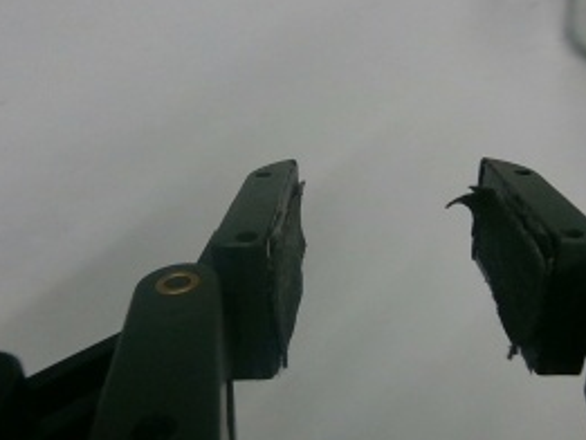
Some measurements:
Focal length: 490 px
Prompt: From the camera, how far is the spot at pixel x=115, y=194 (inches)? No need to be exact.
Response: about 7 inches

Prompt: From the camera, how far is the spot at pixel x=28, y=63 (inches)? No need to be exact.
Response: about 7 inches

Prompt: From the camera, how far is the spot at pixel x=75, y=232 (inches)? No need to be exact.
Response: about 7 inches

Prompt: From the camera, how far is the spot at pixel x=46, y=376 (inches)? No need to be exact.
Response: about 3 inches

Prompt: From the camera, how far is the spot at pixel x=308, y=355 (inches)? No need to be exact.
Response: about 7 inches

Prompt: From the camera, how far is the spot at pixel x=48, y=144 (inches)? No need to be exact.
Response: about 7 inches

